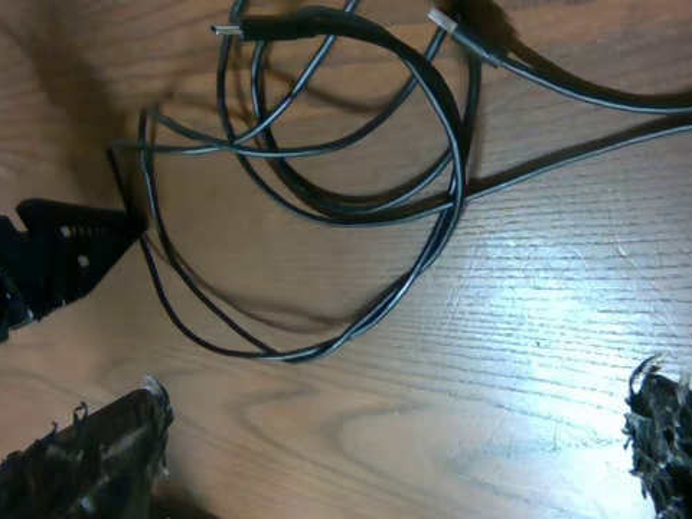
**Question:** How long would a straight line from pixel [364, 456] to pixel [136, 163] be, in cm?
**Answer:** 26.3

**Question:** Any idea how far pixel [0, 356] is from pixel [163, 82], in cm?
**Answer:** 53.9

**Question:** Verify: pixel [662, 206] has smaller depth from the camera than pixel [503, 345]. Write 1 for yes and 0 for no.
**Answer:** 1

**Question:** How far is pixel [163, 82] from me, looking through this camera, in cm?
**Answer:** 29.9

**Question:** how far is it pixel [368, 290] to pixel [503, 345]
Answer in cm.
**Answer:** 8.2

**Question:** how far away is pixel [364, 456] from the camera in this shot
Answer in cm.
**Answer:** 33.2

